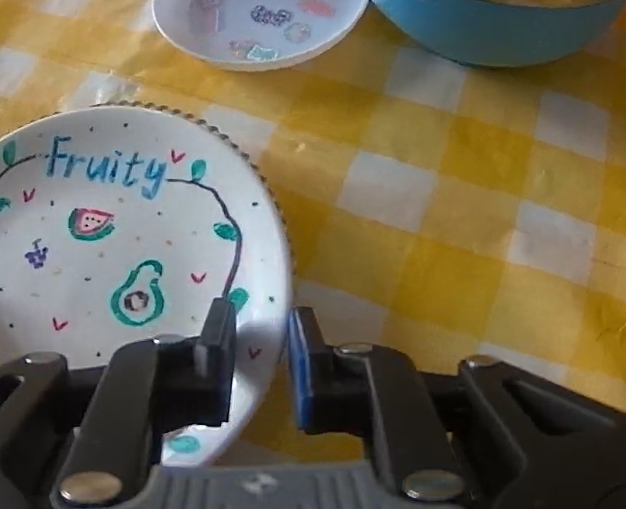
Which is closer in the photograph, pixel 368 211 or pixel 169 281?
pixel 169 281

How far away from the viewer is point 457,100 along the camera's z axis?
0.222 meters

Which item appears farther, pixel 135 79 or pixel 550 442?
pixel 135 79

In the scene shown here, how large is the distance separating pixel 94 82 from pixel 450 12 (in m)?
0.154

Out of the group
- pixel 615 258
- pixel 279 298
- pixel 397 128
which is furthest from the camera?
pixel 397 128

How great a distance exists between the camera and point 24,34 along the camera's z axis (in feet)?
0.836

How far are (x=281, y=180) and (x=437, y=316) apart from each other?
0.244 feet

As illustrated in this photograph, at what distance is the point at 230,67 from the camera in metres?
0.222

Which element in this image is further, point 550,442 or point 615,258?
point 615,258

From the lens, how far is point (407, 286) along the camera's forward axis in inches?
7.55

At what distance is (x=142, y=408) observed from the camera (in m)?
0.074

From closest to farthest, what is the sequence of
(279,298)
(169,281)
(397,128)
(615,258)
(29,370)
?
(29,370)
(279,298)
(169,281)
(615,258)
(397,128)

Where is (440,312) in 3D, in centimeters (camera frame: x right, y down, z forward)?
(4.2, 1.9, 18.8)

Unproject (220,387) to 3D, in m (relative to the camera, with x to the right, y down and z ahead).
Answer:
(-0.015, 0.022, 0.093)

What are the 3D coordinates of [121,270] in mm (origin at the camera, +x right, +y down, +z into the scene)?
(-58, 6, 173)

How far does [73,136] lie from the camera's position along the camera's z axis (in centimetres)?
18.2

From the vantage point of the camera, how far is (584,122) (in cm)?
21.5

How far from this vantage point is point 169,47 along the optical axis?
0.242 meters

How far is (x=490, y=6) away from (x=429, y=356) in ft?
0.364

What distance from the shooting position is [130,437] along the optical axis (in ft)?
0.220

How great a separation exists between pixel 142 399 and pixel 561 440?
0.055 metres

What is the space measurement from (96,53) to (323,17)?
10.6cm

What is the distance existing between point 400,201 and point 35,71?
0.584ft
